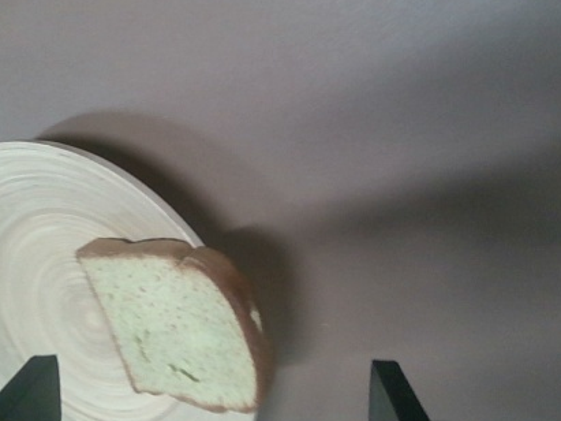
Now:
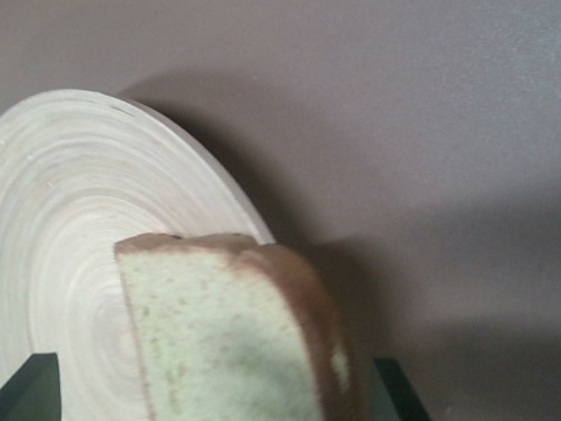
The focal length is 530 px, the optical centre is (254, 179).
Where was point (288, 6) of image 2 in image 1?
[185, 66]
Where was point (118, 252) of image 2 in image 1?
[80, 257]
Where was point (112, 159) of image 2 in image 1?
[61, 187]
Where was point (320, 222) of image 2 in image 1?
[228, 217]
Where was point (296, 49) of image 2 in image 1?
[195, 98]
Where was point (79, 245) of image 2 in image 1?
[39, 251]
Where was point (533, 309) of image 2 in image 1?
[367, 259]
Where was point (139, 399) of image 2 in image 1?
[110, 357]
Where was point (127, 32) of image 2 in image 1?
[51, 78]
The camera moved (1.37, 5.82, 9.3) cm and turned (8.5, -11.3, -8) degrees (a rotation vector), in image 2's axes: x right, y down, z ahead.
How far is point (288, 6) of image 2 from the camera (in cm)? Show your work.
Same point in image 1: (185, 66)
Lens distortion: small
Without the rotation = (185, 66) rotated by (-8.5, 11.3, 8) degrees = (301, 145)
Disparity in y = 145 - 6 = 139 px
Pixels from centre = 145 - 179 = -34 px
Depth = (focal length * move down - pixels from centre * move ahead) / disparity = (530 * 5.82 - (-34) * 9.3) / 139 = (3084.6 - (-316.2)) / 139 = 3400.8 / 139 = 24.5 cm
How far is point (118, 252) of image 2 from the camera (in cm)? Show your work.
Same point in image 1: (80, 257)
Lens distortion: small
Without the rotation = (80, 257) rotated by (-8.5, 11.3, 8) degrees = (172, 316)
Disparity in y = 316 - 252 = 64 px
Pixels from centre = 316 - 179 = 137 px
Depth = (focal length * move down - pixels from centre * move ahead) / disparity = (530 * 5.82 - 137 * 9.3) / 64 = (3084.6 - 1274.1) / 64 = 1810.5 / 64 = 28.3 cm
